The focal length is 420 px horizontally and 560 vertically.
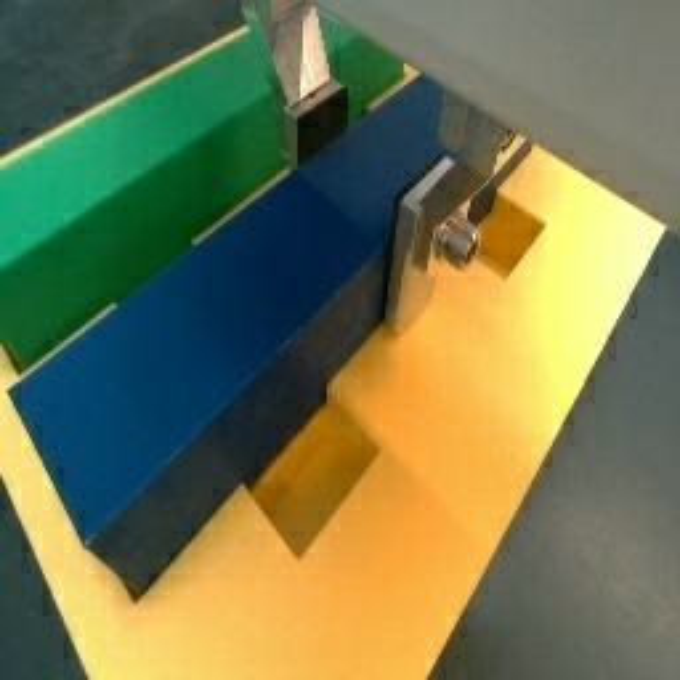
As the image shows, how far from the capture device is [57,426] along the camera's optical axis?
3.43 inches

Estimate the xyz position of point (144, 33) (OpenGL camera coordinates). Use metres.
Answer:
(-0.135, 0.167, -0.296)

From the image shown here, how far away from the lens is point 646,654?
0.143 metres

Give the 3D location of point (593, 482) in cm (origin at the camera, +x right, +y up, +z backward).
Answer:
(10.9, -4.3, -17.1)

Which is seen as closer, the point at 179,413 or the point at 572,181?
the point at 179,413

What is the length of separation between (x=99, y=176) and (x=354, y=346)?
94 mm

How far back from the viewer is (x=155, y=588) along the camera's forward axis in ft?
0.340

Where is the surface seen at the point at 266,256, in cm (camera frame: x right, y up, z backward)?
(-1.7, 1.7, -11.1)

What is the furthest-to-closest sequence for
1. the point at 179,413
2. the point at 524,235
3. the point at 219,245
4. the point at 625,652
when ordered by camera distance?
the point at 524,235
the point at 625,652
the point at 219,245
the point at 179,413

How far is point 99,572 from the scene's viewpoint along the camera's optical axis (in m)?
0.106

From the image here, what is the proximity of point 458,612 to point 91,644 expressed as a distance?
8.8 centimetres

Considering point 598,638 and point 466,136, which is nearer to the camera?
point 466,136

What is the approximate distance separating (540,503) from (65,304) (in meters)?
0.185

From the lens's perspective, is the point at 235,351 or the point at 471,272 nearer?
the point at 235,351

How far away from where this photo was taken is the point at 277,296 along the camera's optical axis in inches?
4.14

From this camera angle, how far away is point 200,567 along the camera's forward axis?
106 millimetres

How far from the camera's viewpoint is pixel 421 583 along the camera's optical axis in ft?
0.338

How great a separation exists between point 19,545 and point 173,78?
0.150 metres

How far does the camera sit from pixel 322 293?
0.348 ft

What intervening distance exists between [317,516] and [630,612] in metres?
0.118

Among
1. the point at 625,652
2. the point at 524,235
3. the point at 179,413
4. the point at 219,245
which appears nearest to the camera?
the point at 179,413

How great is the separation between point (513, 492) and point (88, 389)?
0.109m

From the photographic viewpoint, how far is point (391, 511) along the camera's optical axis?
11.2 centimetres
